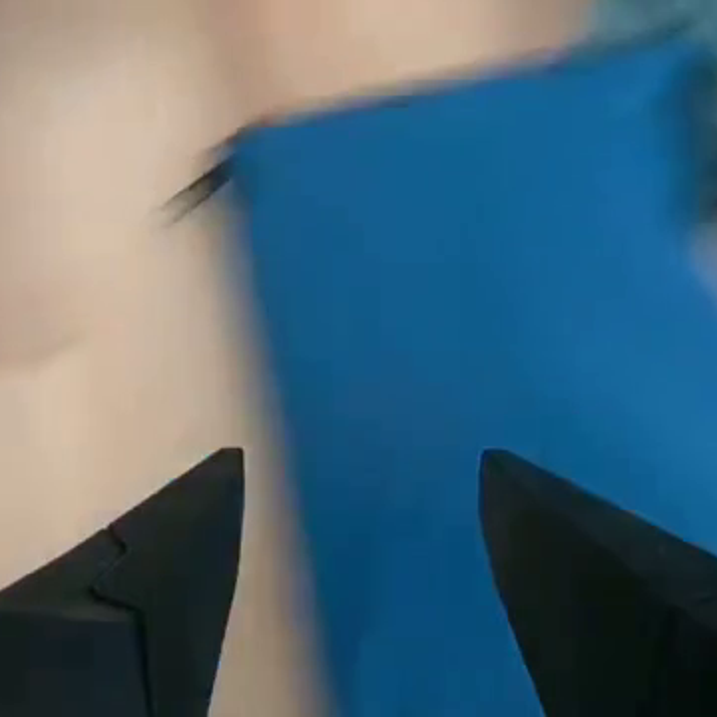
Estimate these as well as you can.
1. Aligning with the pouch seen at (516, 341). Lateral correction? Vertical correction (cm)? No need to be exact.
right 4 cm / up 0 cm
2. Estimate the camera's range to the pouch seen at (516, 341). Give it in cm. No need to be exact.
17 cm
